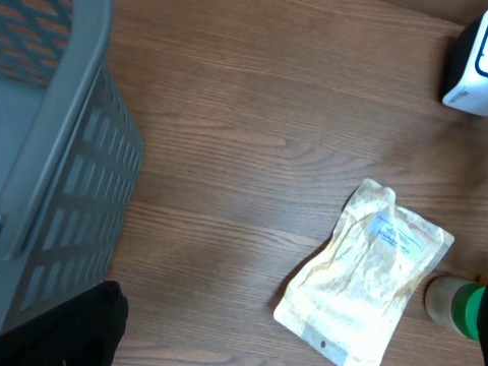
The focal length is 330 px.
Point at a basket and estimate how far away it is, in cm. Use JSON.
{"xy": [52, 145], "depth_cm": 15.6}
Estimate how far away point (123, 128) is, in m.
0.302
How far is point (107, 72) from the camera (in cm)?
23.6
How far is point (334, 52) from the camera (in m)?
0.485
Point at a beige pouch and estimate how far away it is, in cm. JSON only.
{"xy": [350, 290], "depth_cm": 41.4}
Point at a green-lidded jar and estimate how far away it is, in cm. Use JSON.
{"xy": [453, 294], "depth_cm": 38.9}
